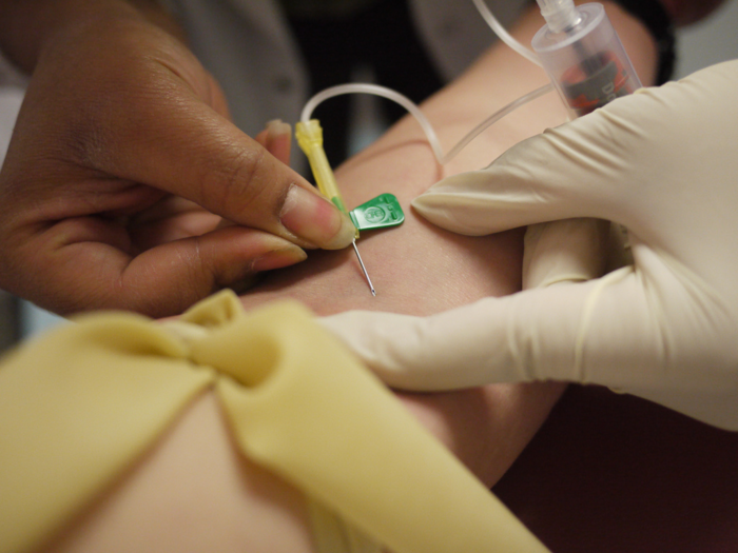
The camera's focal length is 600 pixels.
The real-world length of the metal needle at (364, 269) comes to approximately 1.7 cm.
